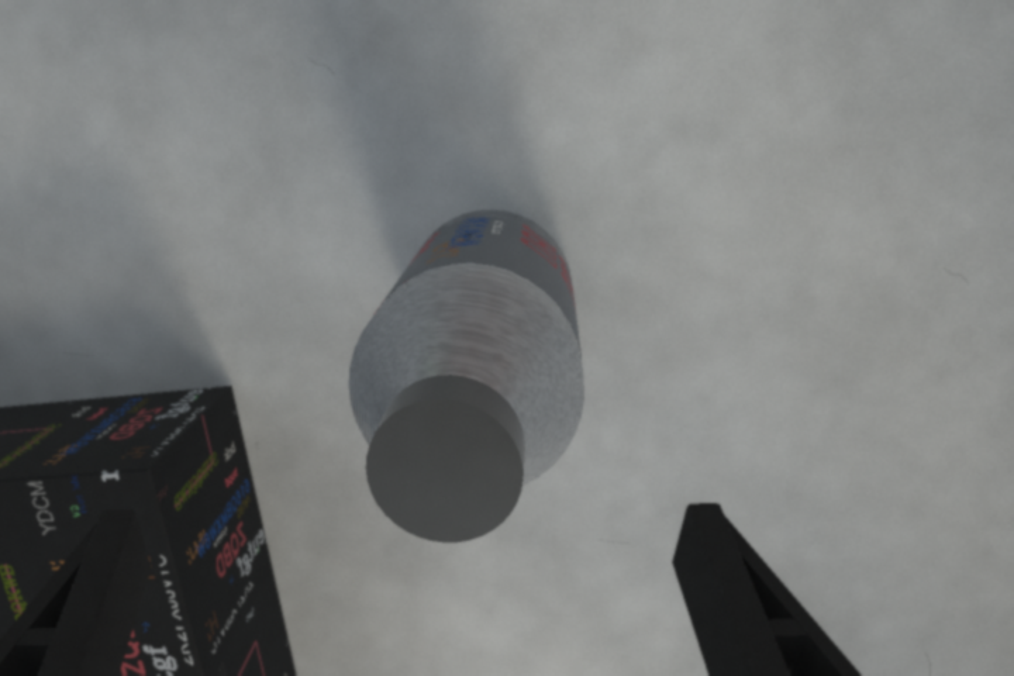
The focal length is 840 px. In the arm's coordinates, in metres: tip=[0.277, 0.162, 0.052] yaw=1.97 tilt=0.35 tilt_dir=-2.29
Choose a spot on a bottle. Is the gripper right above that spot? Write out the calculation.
Bottle: at (469, 376)
Where the gripper would land: (433, 461)
Error right in the picture ≈ 0.005 m
Error up in the picture ≈ 0.012 m
Picture right, in the arm's axes = (cos(yaw), sin(yaw)) = (cos(1.97), sin(1.97)) = (-0.389, 0.921)
Picture up, in the arm's axes = (-sin(yaw), cos(yaw)) = (-0.921, -0.389)
Move = error right · picture right + error up · picture up = 0.005 · (-0.389, 0.921) + 0.012 · (-0.921, -0.389) = (-0.013, 0.000) m
Target = tip + move = (0.277, 0.162) + (-0.013, 0.000) = (0.264, 0.162) m
Distance to move = √((-0.013)² + 0.000²) = 0.013 m
Lined up (within 0.02 m)? 0.013 < 0.02, so yes
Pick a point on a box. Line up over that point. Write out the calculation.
Box: at (16, 507)
Where the gripper would land: (433, 461)
Error right in the picture ≈ -0.139 m
Error up in the picture ≈ -0.059 m
Picture right, in the arm's axes = (cos(yaw), sin(yaw)) = (cos(1.97), sin(1.97)) = (-0.389, 0.921)
Picture up, in the arm's axes = (-sin(yaw), cos(yaw)) = (-0.921, -0.389)
Move = error right · picture right + error up · picture up = -0.139 · (-0.389, 0.921) + (-0.059) · (-0.921, -0.389) = (0.108, -0.105) m
Target = tip + move = (0.277, 0.162) + (0.108, -0.105) = (0.385, 0.057) m
Distance to move = √(0.108² + (-0.105)²) = 0.151 m
Already lined up (within 0.02 m)? 0.151 ≥ 0.02, so no
